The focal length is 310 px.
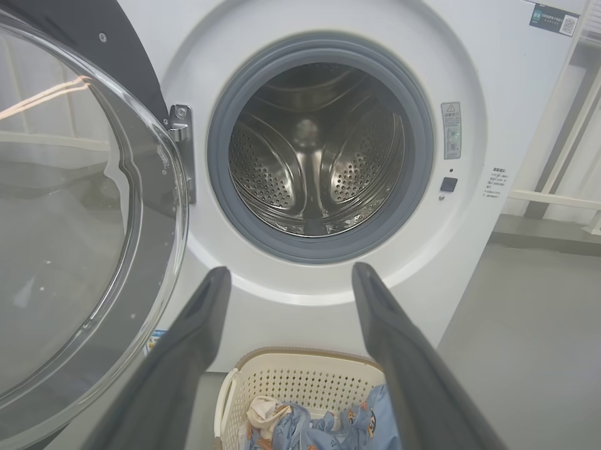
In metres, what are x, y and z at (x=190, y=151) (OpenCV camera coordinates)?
(-0.158, -0.105, 0.448)

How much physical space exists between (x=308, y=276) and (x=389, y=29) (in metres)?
0.393

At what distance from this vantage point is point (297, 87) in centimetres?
45.0

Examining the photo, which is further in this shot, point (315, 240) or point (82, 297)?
point (315, 240)

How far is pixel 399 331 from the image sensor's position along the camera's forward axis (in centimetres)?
7.4

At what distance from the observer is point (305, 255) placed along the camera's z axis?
54.1 centimetres

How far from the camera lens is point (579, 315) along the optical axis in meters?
1.009

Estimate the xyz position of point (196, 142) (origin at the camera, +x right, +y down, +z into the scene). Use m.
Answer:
(-0.149, -0.119, 0.449)

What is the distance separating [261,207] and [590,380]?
961 mm

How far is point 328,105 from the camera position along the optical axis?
466 millimetres

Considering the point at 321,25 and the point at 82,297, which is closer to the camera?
the point at 82,297

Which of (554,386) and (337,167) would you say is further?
(554,386)

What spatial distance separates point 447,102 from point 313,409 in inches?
23.56

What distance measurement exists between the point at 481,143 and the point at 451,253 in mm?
185

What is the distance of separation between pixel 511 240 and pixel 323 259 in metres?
1.325

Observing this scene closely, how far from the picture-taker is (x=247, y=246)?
1.728 ft

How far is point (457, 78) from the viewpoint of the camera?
1.403ft

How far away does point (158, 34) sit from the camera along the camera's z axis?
1.228 ft

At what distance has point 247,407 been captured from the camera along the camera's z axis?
55.3cm

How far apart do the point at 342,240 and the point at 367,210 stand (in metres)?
0.068

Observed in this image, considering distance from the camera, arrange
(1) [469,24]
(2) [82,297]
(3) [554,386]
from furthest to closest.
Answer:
(3) [554,386], (1) [469,24], (2) [82,297]

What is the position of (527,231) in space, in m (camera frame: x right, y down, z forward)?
(1.103, 0.033, 1.473)

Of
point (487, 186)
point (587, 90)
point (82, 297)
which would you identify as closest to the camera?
point (82, 297)
